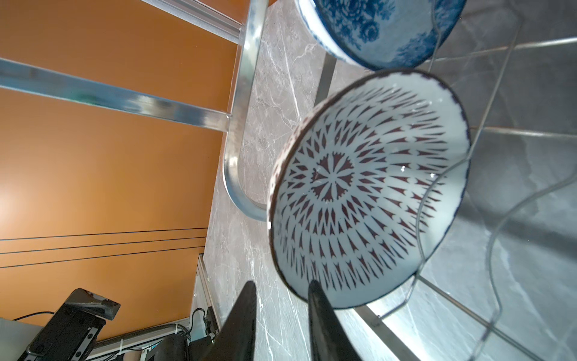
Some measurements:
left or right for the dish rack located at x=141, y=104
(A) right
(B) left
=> B
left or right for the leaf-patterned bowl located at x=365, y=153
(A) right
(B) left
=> A
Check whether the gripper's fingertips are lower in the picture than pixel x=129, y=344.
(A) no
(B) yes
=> A
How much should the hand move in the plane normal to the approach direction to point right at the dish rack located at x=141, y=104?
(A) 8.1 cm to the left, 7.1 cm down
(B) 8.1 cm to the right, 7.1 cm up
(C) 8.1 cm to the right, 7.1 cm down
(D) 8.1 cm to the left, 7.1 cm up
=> D
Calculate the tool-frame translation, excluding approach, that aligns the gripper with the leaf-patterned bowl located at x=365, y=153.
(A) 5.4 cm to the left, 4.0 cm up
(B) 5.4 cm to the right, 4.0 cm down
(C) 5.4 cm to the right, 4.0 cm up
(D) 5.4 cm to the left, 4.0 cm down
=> C
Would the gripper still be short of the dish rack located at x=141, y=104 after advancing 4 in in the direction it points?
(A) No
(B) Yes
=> A
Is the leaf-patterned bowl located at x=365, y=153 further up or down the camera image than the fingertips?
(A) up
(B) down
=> A
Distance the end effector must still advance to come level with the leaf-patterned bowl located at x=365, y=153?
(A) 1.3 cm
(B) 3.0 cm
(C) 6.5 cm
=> C
